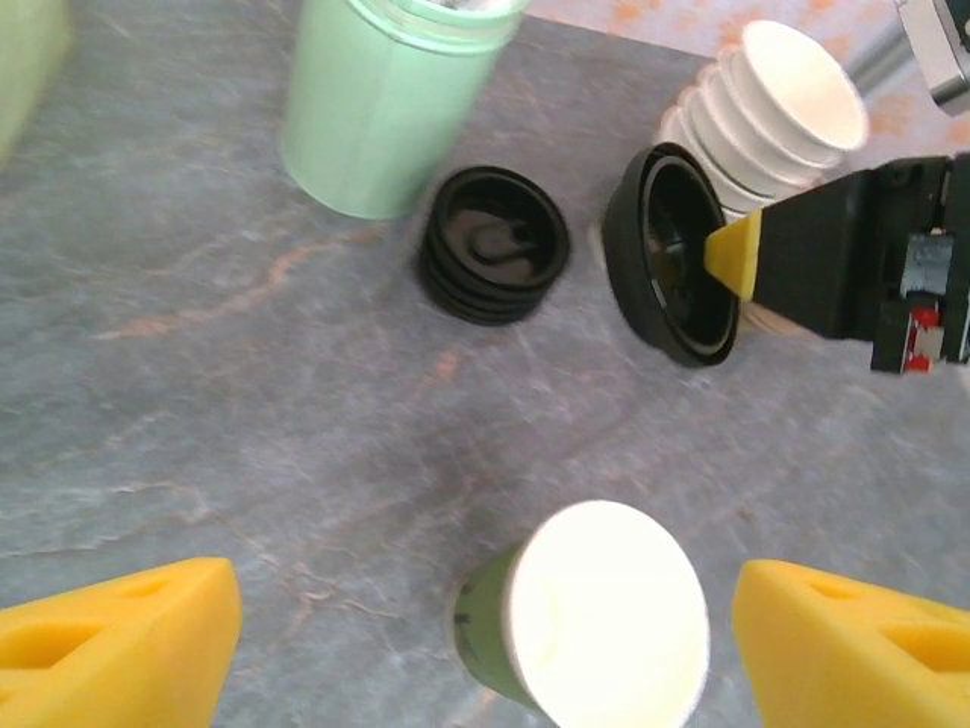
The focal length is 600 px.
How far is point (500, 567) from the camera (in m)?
0.25
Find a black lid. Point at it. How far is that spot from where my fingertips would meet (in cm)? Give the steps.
Where the fingertips would meet: at (485, 586), depth ≈ 9.4 cm
Black lid: at (675, 251), depth ≈ 26.5 cm
Forward = object depth - fingertip depth = 26.5 - 9.4 = 17.1 cm
Right of the fingertips ≈ 8.7 cm
Down from the fingertips ≈ -8.6 cm
Distance = √(forward² + right² + down²) = √(17.1² + 8.7² + (-8.6)²) = 21.0 cm
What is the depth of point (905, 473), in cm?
50.5
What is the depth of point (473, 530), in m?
0.34
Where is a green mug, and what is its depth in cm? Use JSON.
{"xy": [387, 99], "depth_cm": 30.1}
